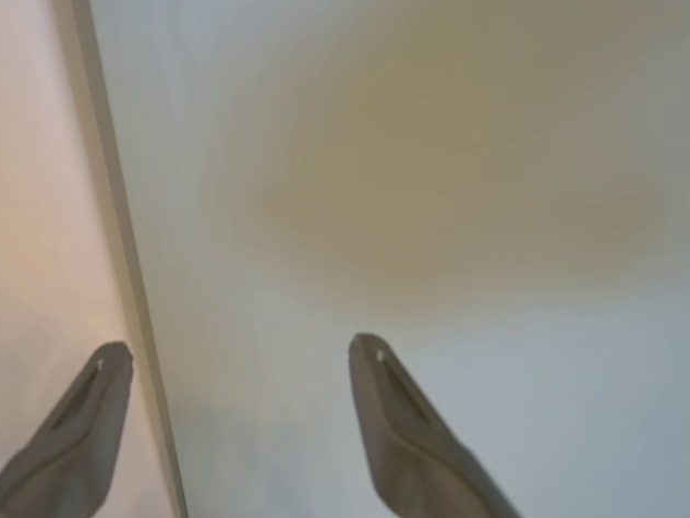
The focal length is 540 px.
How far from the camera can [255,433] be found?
25.0 centimetres

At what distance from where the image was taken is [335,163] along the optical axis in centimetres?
17.1

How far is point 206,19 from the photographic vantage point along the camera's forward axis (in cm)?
14.8

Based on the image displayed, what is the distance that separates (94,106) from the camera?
0.533ft

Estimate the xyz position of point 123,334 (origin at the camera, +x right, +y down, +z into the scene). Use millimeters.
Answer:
(-96, 33, 218)

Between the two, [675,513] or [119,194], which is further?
[675,513]

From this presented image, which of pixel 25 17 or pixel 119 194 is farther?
pixel 119 194

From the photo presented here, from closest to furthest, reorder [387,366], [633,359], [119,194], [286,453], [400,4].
1. [387,366]
2. [400,4]
3. [119,194]
4. [633,359]
5. [286,453]

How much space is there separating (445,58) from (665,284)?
10.4 centimetres

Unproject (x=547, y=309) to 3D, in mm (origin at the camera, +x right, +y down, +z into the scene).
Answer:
(68, 18, 198)

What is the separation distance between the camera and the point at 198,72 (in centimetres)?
15.7

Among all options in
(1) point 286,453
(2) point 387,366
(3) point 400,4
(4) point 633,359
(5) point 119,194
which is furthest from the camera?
(1) point 286,453

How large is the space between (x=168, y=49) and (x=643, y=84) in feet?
0.427

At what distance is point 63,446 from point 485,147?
13.9 cm

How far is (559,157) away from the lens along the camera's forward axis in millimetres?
168

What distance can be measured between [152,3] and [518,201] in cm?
12.3

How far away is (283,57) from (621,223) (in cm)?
11.3

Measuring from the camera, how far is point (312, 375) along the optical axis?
8.84 inches

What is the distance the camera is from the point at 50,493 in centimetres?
6.4

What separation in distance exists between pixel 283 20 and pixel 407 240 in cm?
7.9

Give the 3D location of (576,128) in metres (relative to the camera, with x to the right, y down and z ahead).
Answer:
(0.063, -0.036, 0.163)

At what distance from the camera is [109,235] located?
190 mm

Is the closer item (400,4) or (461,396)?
(400,4)
